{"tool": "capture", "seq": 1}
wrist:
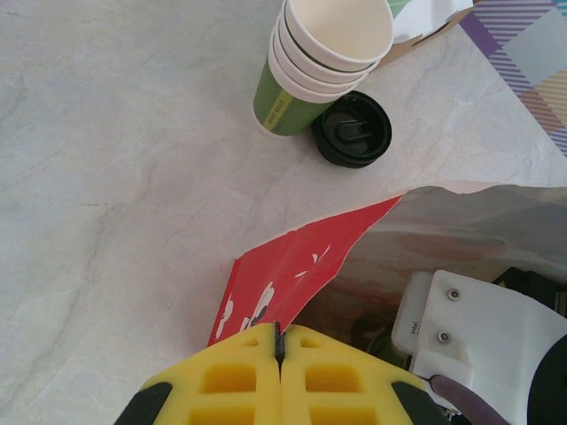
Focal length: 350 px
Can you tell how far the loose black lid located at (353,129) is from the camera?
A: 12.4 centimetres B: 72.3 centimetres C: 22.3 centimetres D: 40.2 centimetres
D
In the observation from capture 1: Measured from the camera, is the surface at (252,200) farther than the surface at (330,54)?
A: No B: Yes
B
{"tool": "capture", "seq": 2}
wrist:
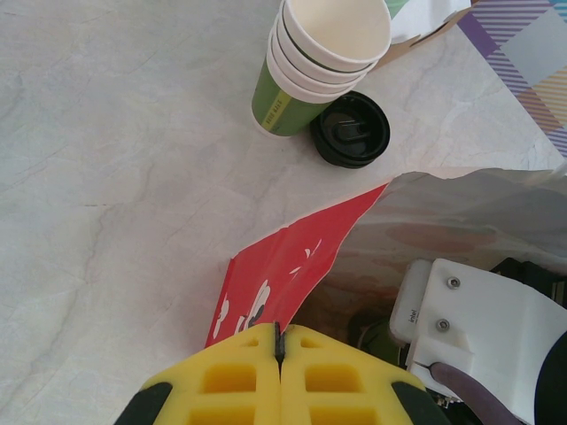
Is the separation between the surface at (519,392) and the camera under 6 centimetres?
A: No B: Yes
A
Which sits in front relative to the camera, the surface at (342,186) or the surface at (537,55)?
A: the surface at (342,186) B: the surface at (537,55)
A
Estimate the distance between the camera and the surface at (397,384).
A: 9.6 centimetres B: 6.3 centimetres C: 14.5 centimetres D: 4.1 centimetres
B
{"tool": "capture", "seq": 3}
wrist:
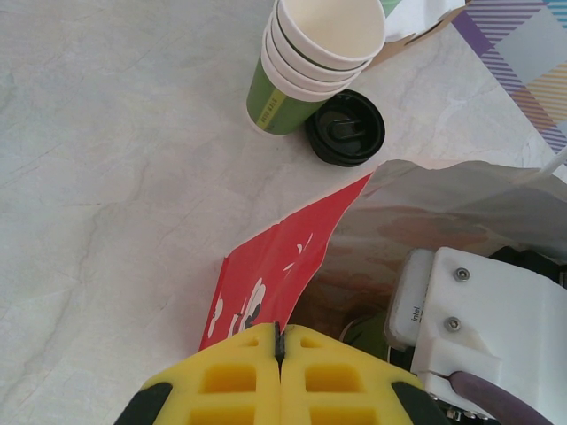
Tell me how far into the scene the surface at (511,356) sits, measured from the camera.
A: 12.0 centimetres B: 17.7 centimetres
A
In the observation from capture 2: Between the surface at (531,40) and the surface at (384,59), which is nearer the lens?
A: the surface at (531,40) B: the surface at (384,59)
B
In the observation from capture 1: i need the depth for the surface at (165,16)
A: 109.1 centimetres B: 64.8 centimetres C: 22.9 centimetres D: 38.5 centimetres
D
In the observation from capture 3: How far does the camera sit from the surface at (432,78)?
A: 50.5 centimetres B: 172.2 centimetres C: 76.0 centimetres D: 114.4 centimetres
A
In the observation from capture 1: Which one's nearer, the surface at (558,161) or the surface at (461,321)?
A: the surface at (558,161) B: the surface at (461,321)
B
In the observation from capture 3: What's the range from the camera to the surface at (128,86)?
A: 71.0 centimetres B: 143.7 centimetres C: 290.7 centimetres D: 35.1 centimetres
D
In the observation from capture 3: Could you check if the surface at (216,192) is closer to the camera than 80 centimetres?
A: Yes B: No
A
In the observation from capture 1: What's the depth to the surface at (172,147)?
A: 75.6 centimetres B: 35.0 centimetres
B
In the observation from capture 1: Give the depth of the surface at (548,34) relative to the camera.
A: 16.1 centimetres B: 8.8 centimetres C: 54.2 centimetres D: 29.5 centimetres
C
